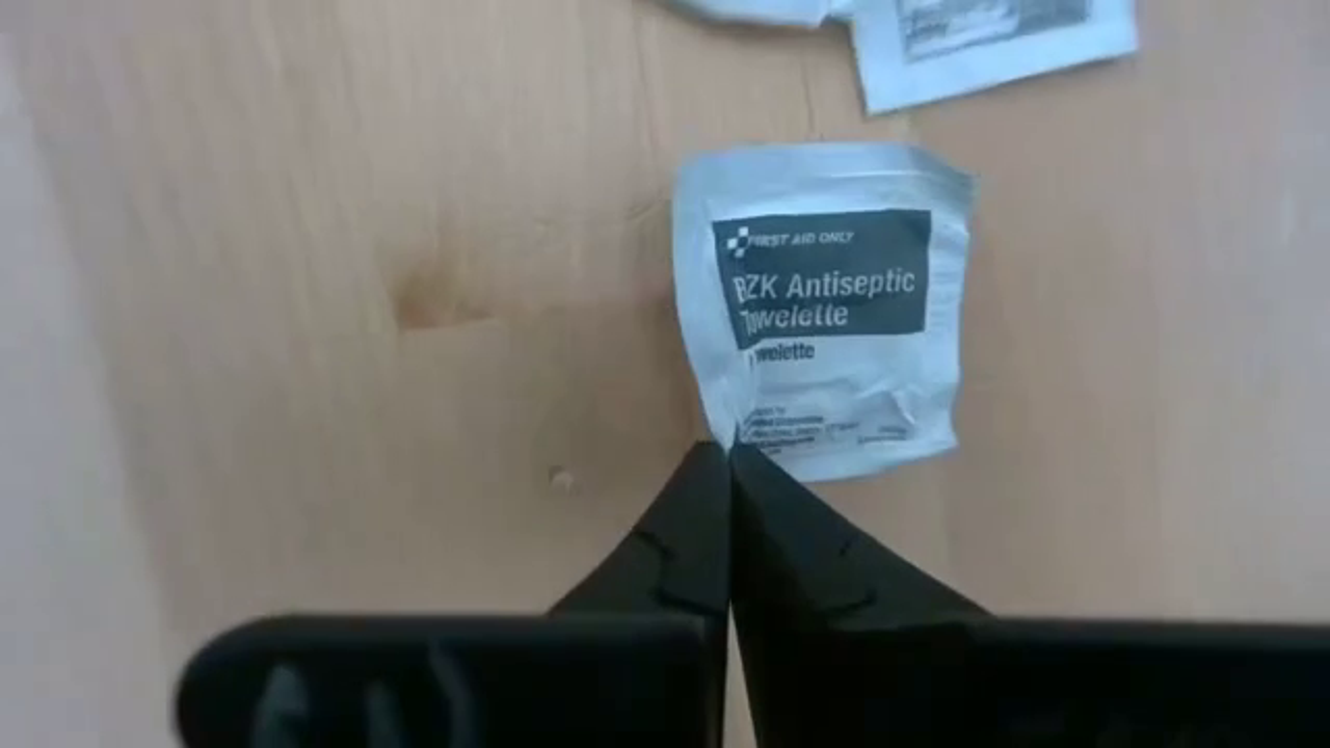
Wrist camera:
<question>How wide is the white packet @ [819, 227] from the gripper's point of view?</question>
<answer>About 0.048m.</answer>
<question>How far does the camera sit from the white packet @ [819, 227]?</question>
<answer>About 0.110m.</answer>
